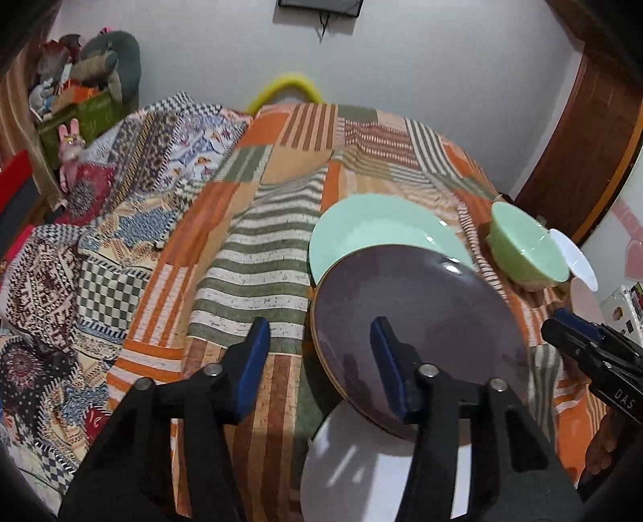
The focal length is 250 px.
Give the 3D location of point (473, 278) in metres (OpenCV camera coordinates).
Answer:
(0.143, 0.018, 0.203)

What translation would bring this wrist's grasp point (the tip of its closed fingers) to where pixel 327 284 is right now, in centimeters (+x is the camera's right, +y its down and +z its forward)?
(0.4, -1.6, 4.8)

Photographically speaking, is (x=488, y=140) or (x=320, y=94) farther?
(x=488, y=140)

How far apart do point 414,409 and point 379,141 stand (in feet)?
1.81

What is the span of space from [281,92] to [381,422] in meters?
1.38

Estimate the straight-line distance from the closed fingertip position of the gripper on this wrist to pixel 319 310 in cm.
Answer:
3.0

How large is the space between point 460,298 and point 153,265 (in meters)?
0.42

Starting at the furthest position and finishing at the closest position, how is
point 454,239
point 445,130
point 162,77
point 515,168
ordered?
point 515,168 > point 445,130 > point 162,77 > point 454,239

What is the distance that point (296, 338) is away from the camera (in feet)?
0.57

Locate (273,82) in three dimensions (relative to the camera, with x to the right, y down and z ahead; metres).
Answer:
(-0.253, -0.926, 1.028)

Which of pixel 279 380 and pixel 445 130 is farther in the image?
pixel 445 130

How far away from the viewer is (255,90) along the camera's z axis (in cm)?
104.9

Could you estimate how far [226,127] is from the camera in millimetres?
541

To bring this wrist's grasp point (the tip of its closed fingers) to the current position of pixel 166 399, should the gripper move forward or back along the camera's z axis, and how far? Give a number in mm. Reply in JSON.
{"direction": "back", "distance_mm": 69}

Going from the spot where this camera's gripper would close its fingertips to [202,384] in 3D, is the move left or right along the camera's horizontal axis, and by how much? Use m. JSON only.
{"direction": "left", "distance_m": 0.039}

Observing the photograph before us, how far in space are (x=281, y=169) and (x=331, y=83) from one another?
3.408ft

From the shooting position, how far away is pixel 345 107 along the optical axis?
59.0 cm

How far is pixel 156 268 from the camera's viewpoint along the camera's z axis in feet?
0.84

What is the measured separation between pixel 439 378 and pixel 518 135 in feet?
7.32

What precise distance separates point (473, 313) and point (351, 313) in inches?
4.55

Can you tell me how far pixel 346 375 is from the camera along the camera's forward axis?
0.414 feet

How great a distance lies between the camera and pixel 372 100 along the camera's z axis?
1.17 meters

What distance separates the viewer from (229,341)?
0.18 metres

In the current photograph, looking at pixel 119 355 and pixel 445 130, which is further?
pixel 445 130

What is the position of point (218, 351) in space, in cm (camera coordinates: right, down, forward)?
(-8.0, 7.0, 16.8)

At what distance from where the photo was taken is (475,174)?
55.3cm

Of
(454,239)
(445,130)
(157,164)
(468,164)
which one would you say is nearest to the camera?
(454,239)
